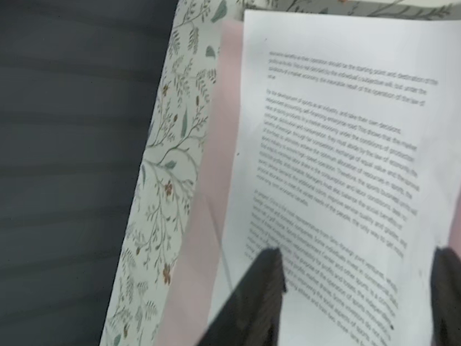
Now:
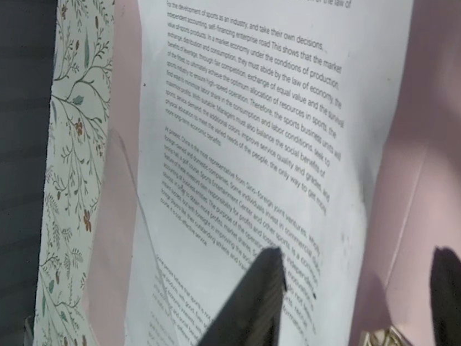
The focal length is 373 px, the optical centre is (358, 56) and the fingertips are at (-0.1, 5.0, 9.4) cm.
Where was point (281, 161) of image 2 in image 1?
[363, 218]
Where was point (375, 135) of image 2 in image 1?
[448, 197]
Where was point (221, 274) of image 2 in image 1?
[301, 319]
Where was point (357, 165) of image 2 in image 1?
[431, 219]
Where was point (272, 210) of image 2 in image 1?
[353, 258]
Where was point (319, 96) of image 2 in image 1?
[397, 168]
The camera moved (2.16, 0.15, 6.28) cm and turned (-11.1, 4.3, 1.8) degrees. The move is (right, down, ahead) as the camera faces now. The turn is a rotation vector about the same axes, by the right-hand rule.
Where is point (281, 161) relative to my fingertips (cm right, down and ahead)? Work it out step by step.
In image 1: (363, 218)
Lens distortion: small
Corrected for the turn = (363, 218) rotated by (11.1, -4.3, -1.8) degrees = (339, 138)
Shift in x = 339 - 281 = 58 px
Pixels from centre = 339 - 358 = -19 px
Depth = (focal length * move right - pixels from centre * move ahead) / shift = (373 * 2.16 - (-19) * 6.28) / 58 = (805.68 - (-119.32)) / 58 = 925 / 58 = 15.9 cm
Right of the camera ~ -3.3 cm
Down from the camera ~ 4.2 cm
From the fingertips = (right, down, depth) - fingertips = (-3.3, 4.2, 15.9) - (-0.1, 5.0, 9.4) = (-3.2, -0.8, 6.5) cm
If I closed now, would that point be between the fingertips? no
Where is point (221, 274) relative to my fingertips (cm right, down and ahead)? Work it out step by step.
In image 1: (301, 319)
Lens distortion: small
Corrected for the turn = (301, 319) rotated by (11.1, -4.3, -1.8) degrees = (286, 227)
Shift in x = 286 - 221 = 65 px
Pixels from centre = 286 - 358 = -72 px
Depth = (focal length * move right - pixels from centre * move ahead) / shift = (373 * 2.16 - (-72) * 6.28) / 65 = (805.68 - (-452.16)) / 65 = 1257.84 / 65 = 19.4 cm
Right of the camera ~ -7.1 cm
Down from the camera ~ 10.6 cm
From the fingertips = (right, down, depth) - fingertips = (-7.1, 10.6, 19.4) - (-0.1, 5.0, 9.4) = (-7.0, 5.6, 10.0) cm
If I closed now, would that point be between the fingertips? no
